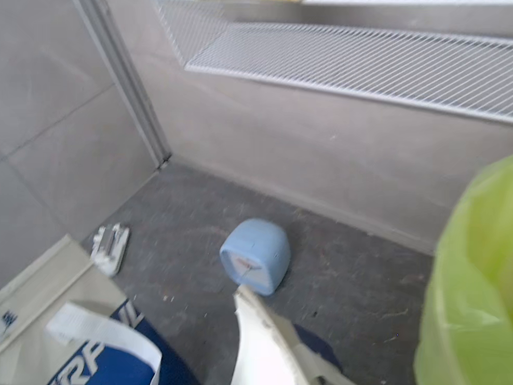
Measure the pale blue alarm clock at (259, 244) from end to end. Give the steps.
Actual span ~ 11.0 cm
Endpoints: (241, 284), (271, 222)
Span in the image = sqrt((271 - 241)**2 + (284 - 222)**2) = 69 px
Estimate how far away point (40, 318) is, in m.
0.307
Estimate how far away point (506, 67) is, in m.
0.318
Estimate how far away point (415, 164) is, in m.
0.495
